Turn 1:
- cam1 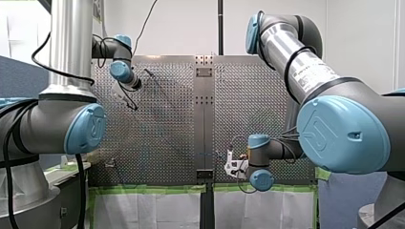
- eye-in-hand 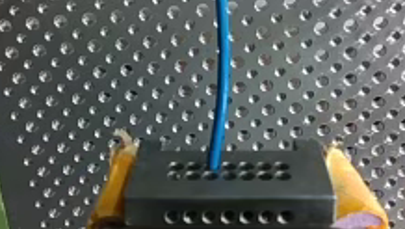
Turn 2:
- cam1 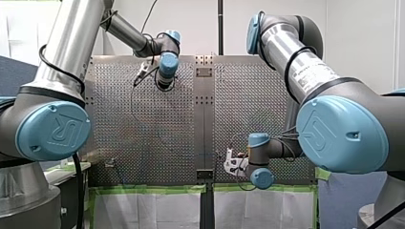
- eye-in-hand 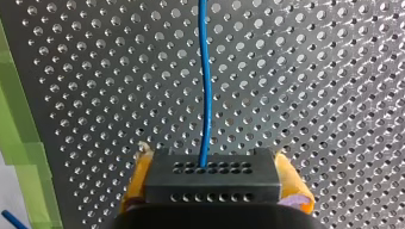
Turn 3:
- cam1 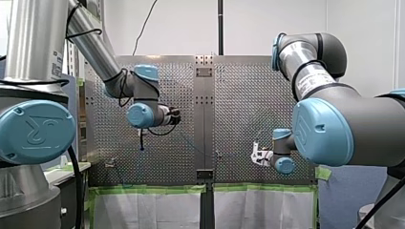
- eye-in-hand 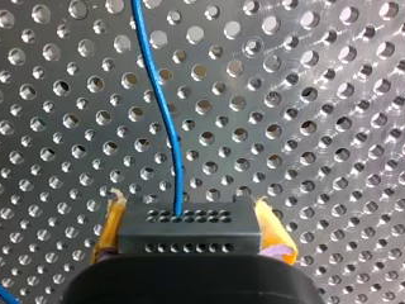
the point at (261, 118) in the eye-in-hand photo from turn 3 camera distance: 23 cm
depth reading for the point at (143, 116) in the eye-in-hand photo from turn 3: 23 cm
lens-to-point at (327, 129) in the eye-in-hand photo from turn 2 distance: 39 cm
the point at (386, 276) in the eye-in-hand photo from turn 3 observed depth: 28 cm
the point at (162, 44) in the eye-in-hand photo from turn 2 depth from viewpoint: 36 cm
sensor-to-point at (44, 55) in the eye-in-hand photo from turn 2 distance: 37 cm
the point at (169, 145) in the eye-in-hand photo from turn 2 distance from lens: 40 cm
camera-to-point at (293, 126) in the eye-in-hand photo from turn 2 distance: 39 cm
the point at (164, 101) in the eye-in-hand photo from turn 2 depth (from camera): 39 cm
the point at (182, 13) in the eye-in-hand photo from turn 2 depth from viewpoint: 35 cm
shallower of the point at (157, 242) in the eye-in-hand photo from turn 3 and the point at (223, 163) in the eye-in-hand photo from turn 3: The point at (157, 242) in the eye-in-hand photo from turn 3
